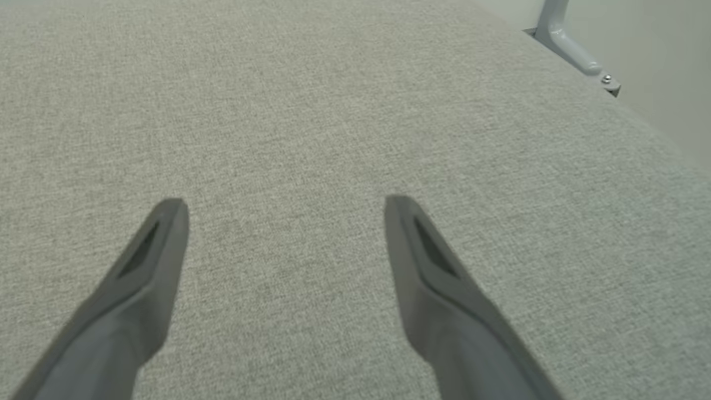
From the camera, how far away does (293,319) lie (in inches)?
6.95

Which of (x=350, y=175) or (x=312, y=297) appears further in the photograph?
(x=350, y=175)

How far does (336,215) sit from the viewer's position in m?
0.211

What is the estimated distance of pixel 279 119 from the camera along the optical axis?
0.827ft

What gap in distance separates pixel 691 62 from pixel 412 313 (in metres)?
1.976

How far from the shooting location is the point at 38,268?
0.567 ft

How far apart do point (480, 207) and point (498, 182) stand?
0.020 m

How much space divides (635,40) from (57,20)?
6.282 feet

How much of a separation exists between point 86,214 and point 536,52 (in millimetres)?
299

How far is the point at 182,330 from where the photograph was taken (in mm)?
167

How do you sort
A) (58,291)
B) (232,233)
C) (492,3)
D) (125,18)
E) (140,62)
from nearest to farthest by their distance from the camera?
(58,291) < (232,233) < (140,62) < (125,18) < (492,3)

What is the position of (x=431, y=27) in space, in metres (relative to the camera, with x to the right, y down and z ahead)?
(0.052, -0.120, 0.352)

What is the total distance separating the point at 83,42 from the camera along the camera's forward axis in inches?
11.50

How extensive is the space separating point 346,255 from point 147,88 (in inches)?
5.97

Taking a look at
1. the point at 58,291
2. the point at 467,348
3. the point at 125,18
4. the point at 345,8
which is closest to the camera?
the point at 467,348

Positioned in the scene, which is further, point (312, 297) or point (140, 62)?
point (140, 62)

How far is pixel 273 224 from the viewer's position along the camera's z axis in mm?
203

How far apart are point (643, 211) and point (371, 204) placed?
0.122 m

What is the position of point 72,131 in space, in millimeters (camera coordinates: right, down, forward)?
(-141, -34, 226)

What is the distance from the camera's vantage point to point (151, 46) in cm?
29.2

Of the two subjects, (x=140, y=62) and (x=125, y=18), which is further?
(x=125, y=18)

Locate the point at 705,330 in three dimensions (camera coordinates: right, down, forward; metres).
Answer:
(0.125, 0.047, 0.201)

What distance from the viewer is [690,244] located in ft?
0.758
